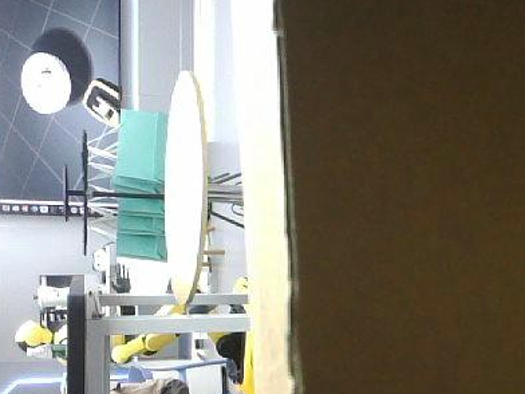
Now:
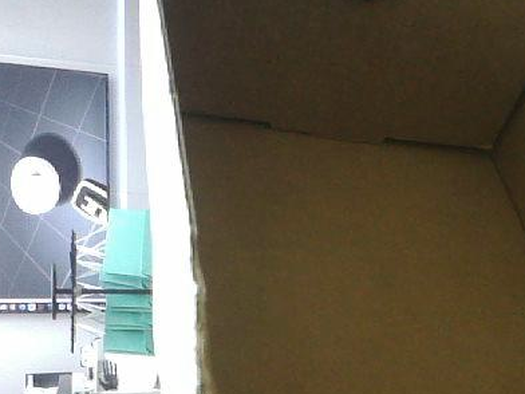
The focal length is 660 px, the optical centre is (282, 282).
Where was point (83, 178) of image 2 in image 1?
[94, 78]
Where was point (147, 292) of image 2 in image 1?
[159, 199]
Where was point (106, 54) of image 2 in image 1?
out of view
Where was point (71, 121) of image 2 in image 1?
[82, 15]
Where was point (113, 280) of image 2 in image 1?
[125, 184]
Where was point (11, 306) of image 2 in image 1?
[23, 207]
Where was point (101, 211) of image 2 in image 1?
[112, 112]
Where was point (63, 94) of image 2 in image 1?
out of view
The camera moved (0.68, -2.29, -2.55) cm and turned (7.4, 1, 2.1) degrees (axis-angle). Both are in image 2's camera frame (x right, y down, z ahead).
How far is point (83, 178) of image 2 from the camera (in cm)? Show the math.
In image 1: (94, 78)
Lens distortion: small
Corrected for the turn = (94, 78) rotated by (-7.4, -1, -2.1) degrees = (82, 174)
Parallax in y = 174 − 178 = -4 px, too small to triangulate
Depth by eye ≈ 520.6 cm
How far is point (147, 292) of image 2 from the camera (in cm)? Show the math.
In image 1: (159, 199)
Lens distortion: small
Corrected for the turn = (159, 199) rotated by (-7.4, -1, -2.1) degrees = (147, 289)
Parallax in y = 289 − 292 = -3 px, too small to triangulate
Depth by eye ≈ 340.9 cm
